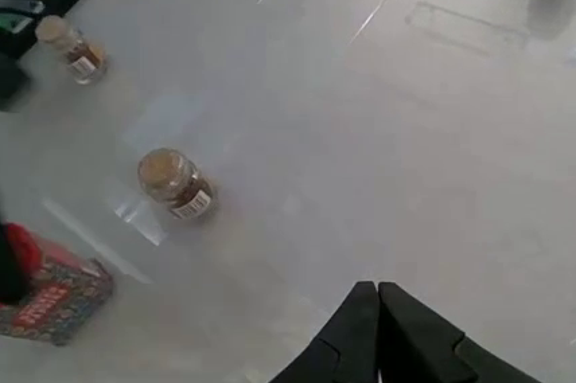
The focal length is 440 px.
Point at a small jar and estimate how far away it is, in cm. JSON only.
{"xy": [174, 182], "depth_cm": 31.6}
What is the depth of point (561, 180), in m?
0.30
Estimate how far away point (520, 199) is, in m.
0.31
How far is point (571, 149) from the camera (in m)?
0.31
